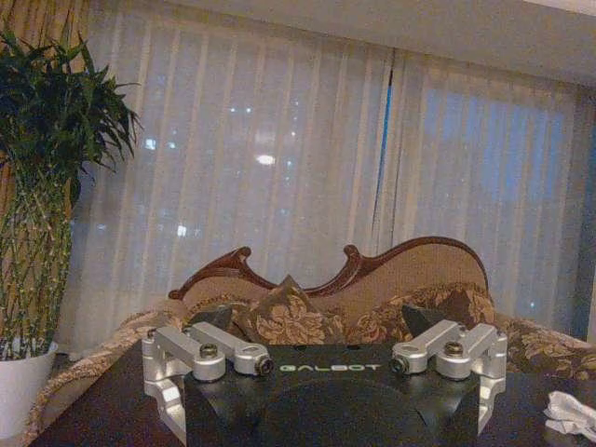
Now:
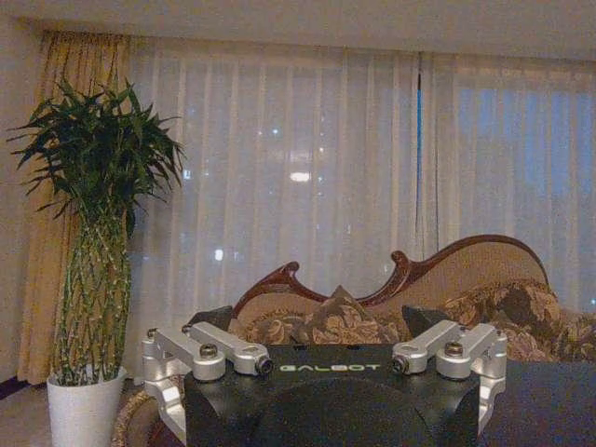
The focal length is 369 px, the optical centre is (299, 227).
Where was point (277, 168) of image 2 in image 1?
[240, 148]
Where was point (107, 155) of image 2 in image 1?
[52, 115]
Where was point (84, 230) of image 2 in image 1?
[19, 194]
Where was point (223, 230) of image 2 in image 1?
[178, 207]
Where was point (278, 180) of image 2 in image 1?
[240, 161]
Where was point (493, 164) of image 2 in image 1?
[452, 168]
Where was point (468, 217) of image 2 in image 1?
[423, 217]
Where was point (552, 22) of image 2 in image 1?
[520, 37]
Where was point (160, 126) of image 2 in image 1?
[116, 90]
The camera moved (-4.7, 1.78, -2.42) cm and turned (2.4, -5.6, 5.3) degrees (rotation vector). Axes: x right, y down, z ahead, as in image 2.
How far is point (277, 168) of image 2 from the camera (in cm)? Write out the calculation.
Same point in image 1: (240, 148)
Lens distortion: small
Corrected for the turn = (240, 148) rotated by (-2.4, 5.6, -5.3) degrees = (271, 169)
Shift in x = 271 - 277 = -6 px, too small to triangulate
Estimated depth ~ 256.7 cm
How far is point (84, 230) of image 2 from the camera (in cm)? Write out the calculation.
Same point in image 1: (19, 194)
Lens distortion: small
Corrected for the turn = (19, 194) rotated by (-2.4, 5.6, -5.3) degrees = (71, 234)
Shift in x = 71 - 84 = -13 px
Pixels from centre = 71 - 299 = -228 px
Depth = (focal length * move right - pixels from centre * move ahead) / shift = (369 * (-4.7) - (-228) * (-2.42)) / (-13) = (-1734.3 - 551.76) / (-13) = -2286.06 / (-13) = 175.9 cm
